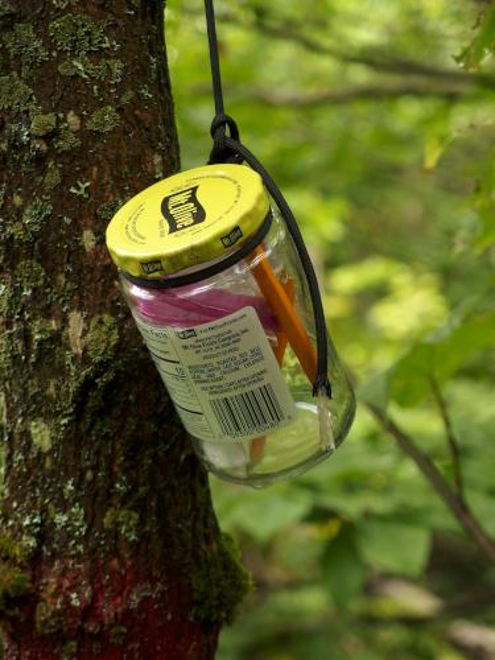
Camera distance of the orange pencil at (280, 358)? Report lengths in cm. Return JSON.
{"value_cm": 44}

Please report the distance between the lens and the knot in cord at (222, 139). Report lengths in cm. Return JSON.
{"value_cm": 46}

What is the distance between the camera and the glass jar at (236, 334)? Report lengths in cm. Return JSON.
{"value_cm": 42}

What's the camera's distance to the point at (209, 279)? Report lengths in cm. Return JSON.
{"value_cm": 41}

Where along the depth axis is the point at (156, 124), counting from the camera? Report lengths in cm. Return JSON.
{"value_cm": 47}

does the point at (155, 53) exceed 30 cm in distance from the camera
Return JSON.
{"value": true}

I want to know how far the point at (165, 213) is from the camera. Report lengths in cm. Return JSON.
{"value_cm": 43}

